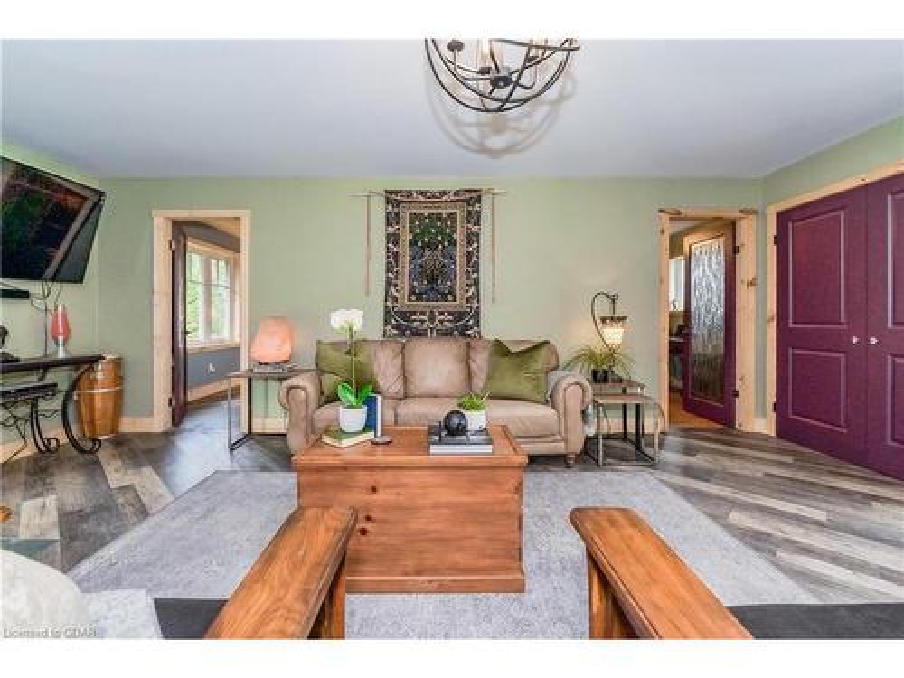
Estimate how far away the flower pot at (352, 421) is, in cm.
208.2
